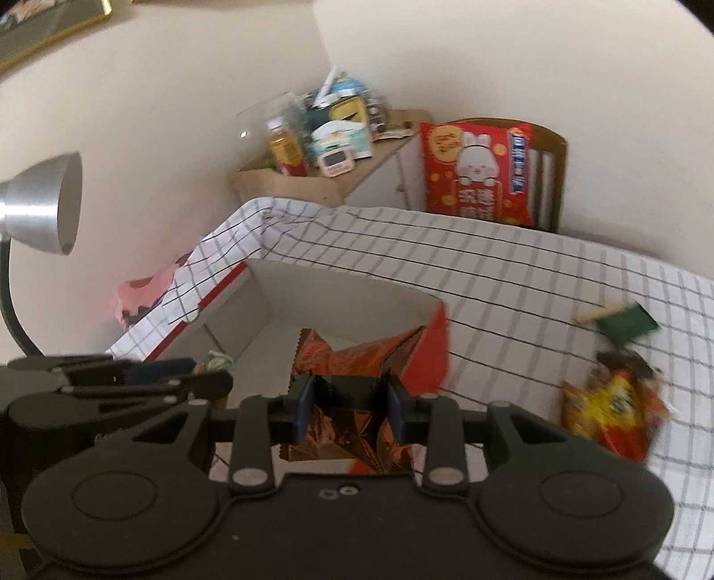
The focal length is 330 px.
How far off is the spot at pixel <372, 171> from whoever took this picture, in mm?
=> The depth is 770 mm.
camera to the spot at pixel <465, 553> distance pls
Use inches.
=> That's 1.5 in.
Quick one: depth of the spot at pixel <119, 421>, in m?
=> 0.113 m, roughly.
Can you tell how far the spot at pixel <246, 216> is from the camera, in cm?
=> Close to 68.3 cm.
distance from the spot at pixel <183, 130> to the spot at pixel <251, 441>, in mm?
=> approx 852 mm
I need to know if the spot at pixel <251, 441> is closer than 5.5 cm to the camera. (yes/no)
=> No
